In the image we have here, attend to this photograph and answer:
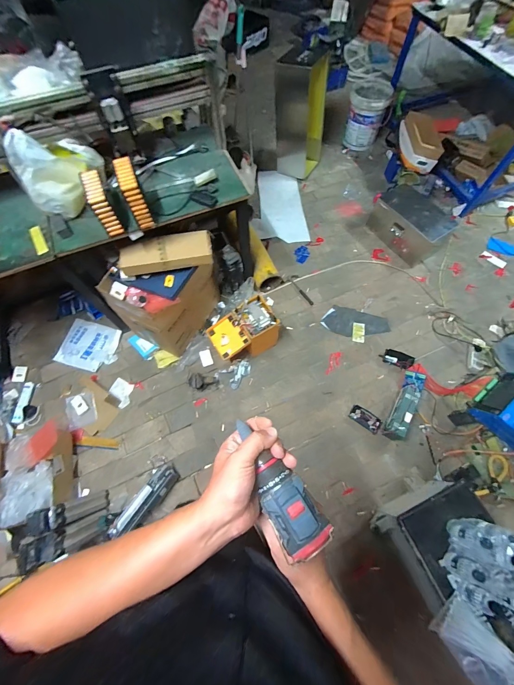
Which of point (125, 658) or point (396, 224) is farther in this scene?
point (396, 224)

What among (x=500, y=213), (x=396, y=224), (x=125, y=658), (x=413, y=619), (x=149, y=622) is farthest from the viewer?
(x=500, y=213)

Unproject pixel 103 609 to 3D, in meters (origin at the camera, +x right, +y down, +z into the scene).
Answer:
(-0.155, 0.269, 0.286)

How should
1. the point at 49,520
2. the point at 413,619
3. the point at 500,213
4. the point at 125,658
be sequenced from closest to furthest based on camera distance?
the point at 125,658
the point at 49,520
the point at 413,619
the point at 500,213

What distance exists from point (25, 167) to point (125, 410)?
112.3cm

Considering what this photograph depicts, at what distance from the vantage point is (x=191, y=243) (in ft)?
3.976

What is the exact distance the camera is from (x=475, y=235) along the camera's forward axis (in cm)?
200.1

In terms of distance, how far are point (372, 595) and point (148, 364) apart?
59.43 inches

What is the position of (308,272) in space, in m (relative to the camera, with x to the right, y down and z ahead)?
(0.336, -0.460, 1.860)

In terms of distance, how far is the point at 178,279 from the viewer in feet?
4.071

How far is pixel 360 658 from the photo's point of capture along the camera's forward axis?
0.317 m

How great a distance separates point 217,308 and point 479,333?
5.095 ft

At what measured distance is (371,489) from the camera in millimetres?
1338

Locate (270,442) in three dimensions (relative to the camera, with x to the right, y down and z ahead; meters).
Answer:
(0.017, 0.128, 0.362)

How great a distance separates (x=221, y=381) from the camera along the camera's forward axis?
5.169 ft

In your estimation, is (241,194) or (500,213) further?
(500,213)

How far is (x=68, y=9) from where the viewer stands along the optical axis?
81.2cm

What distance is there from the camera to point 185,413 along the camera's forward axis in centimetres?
153.1

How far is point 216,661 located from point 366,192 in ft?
8.272

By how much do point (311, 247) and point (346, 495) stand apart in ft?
4.931

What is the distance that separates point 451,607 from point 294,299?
4.817 ft

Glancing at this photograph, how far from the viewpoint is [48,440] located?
1.332 m

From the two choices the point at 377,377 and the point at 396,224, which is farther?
the point at 396,224
